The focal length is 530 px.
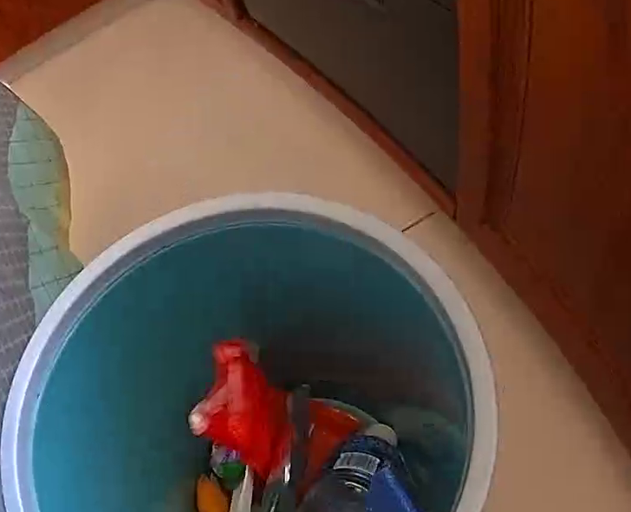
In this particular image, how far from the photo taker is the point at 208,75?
102.6 centimetres

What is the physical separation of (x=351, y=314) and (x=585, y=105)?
231mm

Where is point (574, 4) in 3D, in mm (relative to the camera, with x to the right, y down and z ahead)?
(176, -163, 289)

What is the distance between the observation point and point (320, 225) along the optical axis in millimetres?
264

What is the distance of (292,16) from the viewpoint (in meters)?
0.767

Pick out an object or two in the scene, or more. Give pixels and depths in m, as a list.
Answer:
- round teal plastic bin [97, 379]: 0.274 m
- red plastic bag [240, 413]: 0.276 m

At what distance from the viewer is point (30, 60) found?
3.919 feet

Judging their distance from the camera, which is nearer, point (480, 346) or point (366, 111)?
point (480, 346)

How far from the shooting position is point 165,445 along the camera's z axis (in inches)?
13.75

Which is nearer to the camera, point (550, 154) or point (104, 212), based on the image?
point (550, 154)

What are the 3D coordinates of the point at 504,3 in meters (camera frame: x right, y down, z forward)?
(0.150, -0.188, 0.351)

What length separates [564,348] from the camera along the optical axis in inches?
21.10

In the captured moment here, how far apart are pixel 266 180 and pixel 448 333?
659 millimetres

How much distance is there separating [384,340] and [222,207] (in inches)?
4.56

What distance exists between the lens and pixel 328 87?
812 mm

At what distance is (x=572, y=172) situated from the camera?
400 millimetres

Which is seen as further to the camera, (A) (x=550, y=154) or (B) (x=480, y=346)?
(A) (x=550, y=154)

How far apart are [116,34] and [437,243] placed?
97.5cm
